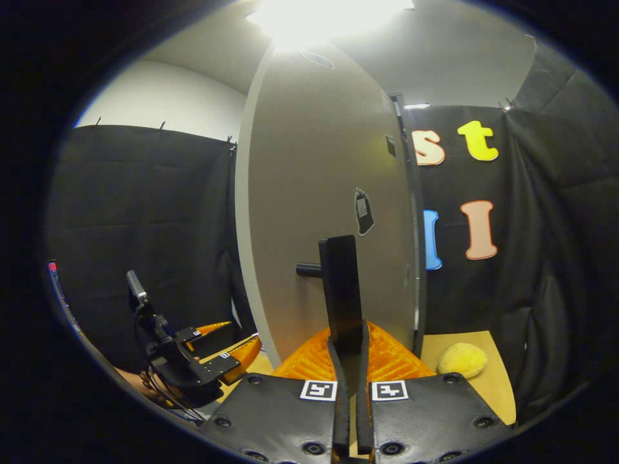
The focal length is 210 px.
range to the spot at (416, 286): 33 cm
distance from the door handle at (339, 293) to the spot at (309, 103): 17 cm
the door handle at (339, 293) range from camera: 11 cm
